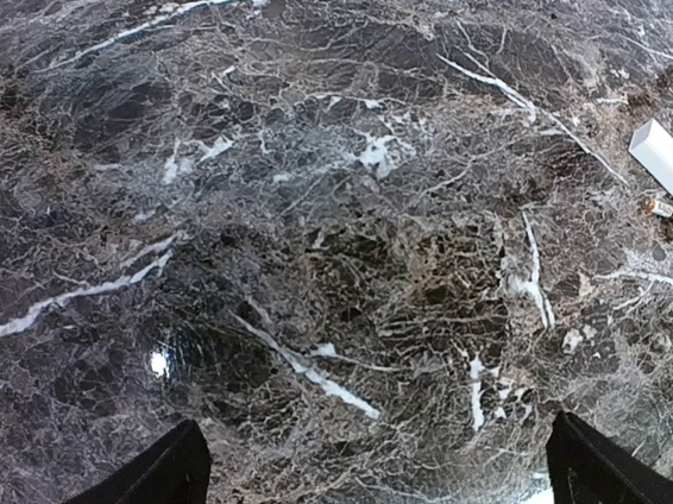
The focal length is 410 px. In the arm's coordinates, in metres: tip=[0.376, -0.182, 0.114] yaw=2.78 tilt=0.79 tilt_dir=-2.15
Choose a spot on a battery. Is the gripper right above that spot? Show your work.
Battery: at (651, 205)
Where the gripper would land: (335, 411)
Offset right in the picture ~ 0.226 m
Offset up in the picture ~ 0.120 m
Picture right, in the arm's axes = (cos(yaw), sin(yaw)) = (cos(2.78), sin(2.78)) = (-0.935, 0.354)
Picture up, in the arm's axes = (-sin(yaw), cos(yaw)) = (-0.354, -0.935)
Move = offset right * picture right + offset up * picture up = 0.226 * (-0.935, 0.354) + 0.120 * (-0.354, -0.935) = (-0.254, -0.032) m
New position = tip + move = (0.376, -0.182) + (-0.254, -0.032) = (0.122, -0.214) m
Distance to move = sqrt((-0.254)**2 + (-0.032)**2) = 0.256 m
Lined up (within 0.02 m)? 0.256 >= 0.02, so no
